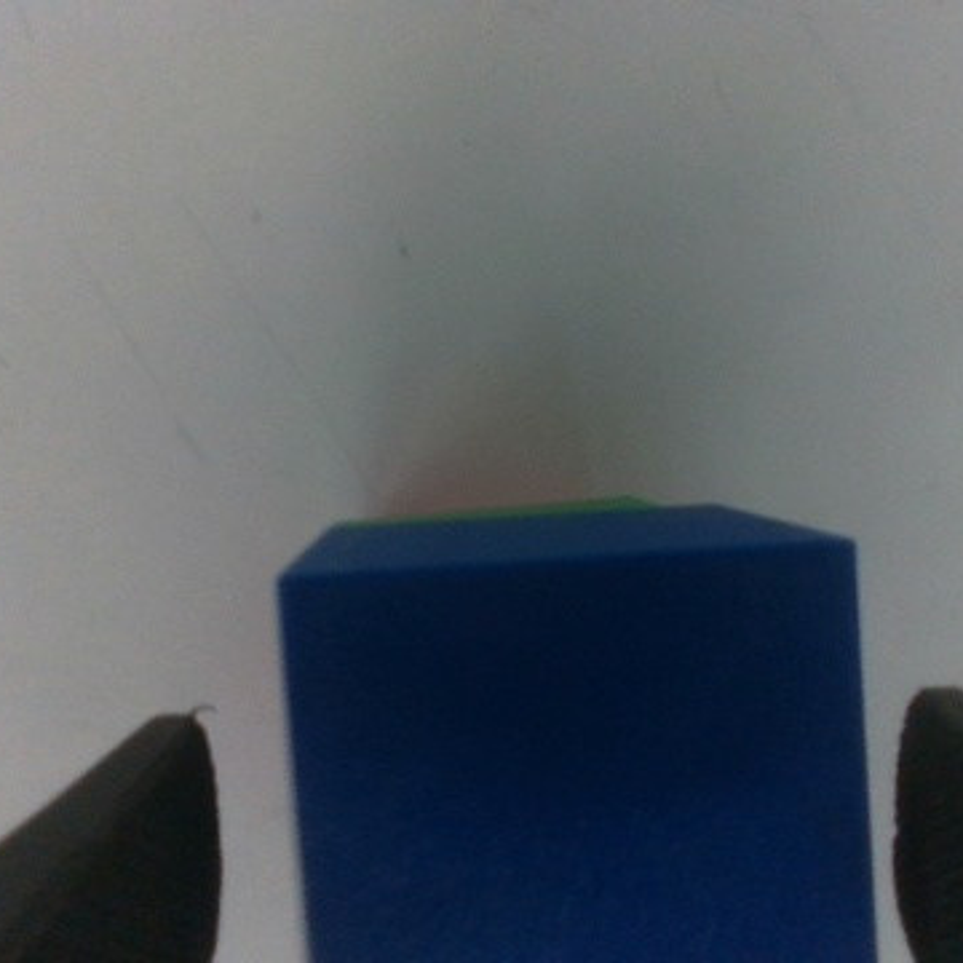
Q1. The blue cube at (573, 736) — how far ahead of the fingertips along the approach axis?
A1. Approx. 0.016 m.

